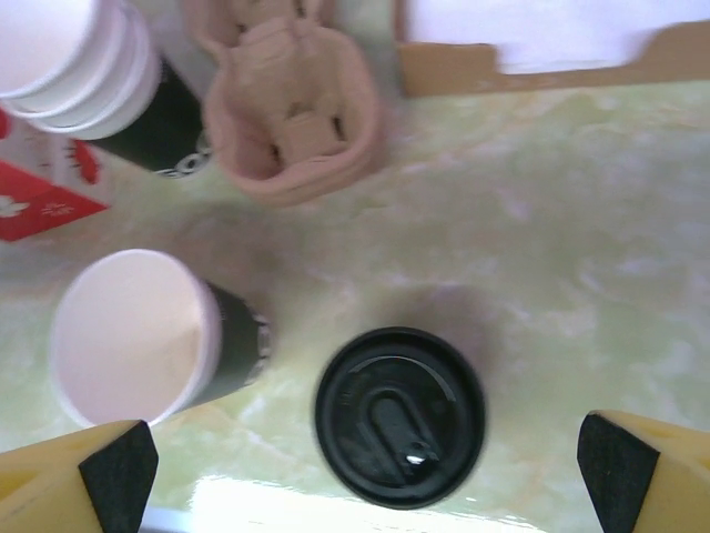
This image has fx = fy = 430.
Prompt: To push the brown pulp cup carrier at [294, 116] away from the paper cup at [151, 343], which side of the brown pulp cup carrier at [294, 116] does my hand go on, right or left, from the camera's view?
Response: left

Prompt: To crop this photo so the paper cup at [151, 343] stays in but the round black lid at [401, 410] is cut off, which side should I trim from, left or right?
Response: right

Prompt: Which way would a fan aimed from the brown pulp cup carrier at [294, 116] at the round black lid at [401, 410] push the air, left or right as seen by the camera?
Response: right

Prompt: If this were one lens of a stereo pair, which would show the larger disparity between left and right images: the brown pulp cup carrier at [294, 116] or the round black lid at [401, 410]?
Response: the round black lid

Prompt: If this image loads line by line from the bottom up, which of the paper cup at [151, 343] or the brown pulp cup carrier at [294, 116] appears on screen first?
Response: the paper cup

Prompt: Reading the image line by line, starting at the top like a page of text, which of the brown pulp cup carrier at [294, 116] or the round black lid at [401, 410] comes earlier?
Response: the brown pulp cup carrier

